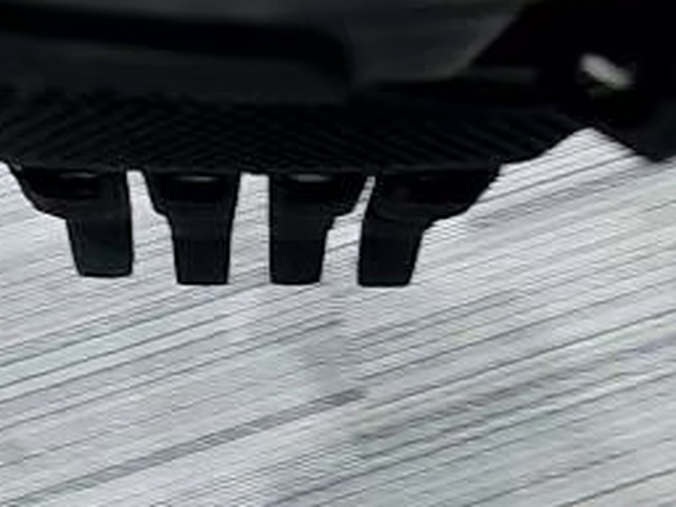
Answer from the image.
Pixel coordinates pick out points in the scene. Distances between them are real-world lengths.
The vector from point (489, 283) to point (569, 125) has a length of 60 cm.
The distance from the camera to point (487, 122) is 7 cm.
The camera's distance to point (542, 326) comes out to 66 cm.
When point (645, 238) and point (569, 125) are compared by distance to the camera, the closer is point (569, 125).
